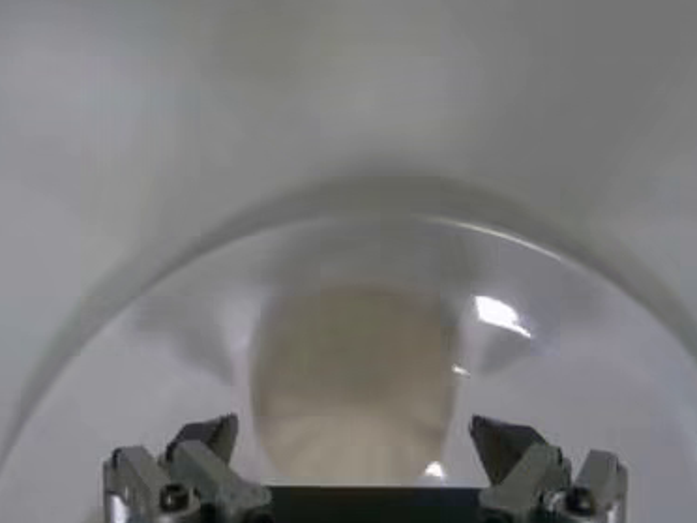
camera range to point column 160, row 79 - 10.6 in
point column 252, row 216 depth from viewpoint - 10.5 in
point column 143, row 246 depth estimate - 10.3 in
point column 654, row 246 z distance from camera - 11.0 in
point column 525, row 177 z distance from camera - 10.9 in
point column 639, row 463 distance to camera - 10.1 in
